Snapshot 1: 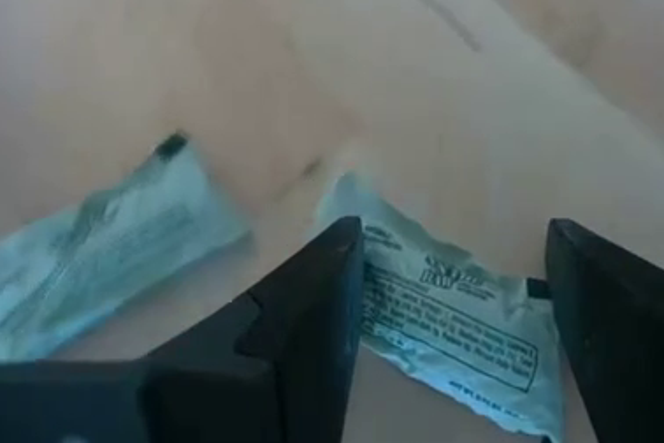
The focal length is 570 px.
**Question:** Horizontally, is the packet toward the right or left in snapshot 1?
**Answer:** left

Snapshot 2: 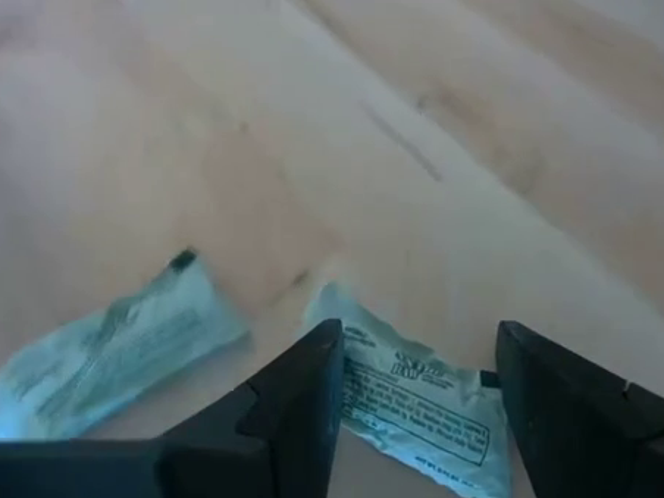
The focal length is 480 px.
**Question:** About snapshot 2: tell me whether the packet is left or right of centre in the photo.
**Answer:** left

